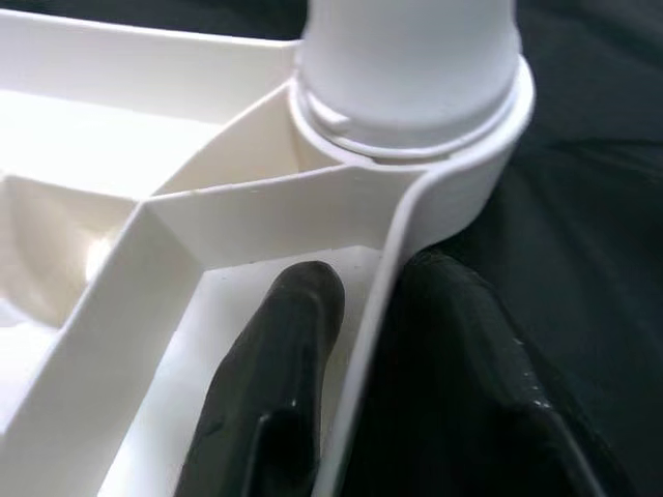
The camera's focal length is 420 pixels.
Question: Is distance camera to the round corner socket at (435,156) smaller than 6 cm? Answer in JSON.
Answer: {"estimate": false}

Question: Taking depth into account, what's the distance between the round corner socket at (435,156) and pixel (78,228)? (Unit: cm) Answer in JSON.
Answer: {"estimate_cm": 11.2}

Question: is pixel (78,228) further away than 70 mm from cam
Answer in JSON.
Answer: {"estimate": true}

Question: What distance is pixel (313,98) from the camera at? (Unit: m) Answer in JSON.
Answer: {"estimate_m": 0.093}

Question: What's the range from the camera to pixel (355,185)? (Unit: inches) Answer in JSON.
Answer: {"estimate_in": 3.7}

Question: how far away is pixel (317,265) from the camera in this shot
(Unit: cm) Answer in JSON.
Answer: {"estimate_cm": 8.4}

